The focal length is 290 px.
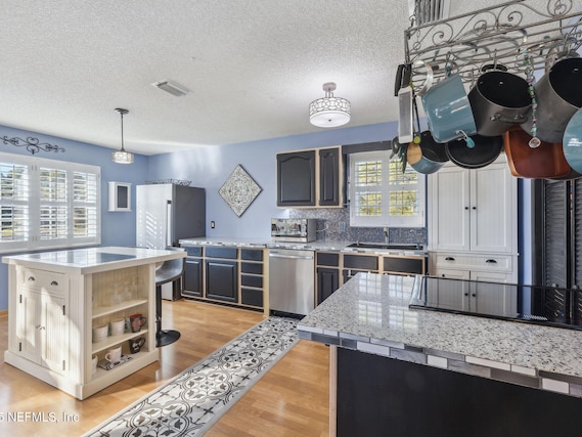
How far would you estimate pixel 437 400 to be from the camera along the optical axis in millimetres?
931

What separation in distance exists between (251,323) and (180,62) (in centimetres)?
272

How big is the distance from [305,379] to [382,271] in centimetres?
138

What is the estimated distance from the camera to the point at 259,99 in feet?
9.68

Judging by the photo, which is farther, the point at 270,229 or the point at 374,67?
the point at 270,229

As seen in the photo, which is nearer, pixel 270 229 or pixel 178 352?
pixel 178 352

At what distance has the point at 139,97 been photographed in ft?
9.48

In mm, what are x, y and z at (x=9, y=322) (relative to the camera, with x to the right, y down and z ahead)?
(-2311, 856, 2439)

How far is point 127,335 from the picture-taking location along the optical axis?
7.75 ft

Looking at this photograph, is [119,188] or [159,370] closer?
[159,370]

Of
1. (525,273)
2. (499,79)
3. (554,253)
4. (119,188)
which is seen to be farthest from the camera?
(119,188)

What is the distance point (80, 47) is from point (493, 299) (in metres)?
2.85

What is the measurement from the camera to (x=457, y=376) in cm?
90

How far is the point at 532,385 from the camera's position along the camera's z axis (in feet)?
2.25

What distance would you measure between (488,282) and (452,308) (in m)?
0.55

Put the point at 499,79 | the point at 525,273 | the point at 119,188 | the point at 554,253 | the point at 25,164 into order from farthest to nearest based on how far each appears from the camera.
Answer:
the point at 119,188
the point at 25,164
the point at 525,273
the point at 554,253
the point at 499,79

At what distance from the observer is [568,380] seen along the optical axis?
0.65 metres

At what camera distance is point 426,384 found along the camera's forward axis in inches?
37.1

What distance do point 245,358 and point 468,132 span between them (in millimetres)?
2413

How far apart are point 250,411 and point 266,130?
128 inches

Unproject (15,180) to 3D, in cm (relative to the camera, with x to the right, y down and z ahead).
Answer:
(-354, -49, 382)

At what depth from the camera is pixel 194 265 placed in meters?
4.28

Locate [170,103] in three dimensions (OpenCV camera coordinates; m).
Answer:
(-1.25, -1.19, 3.06)
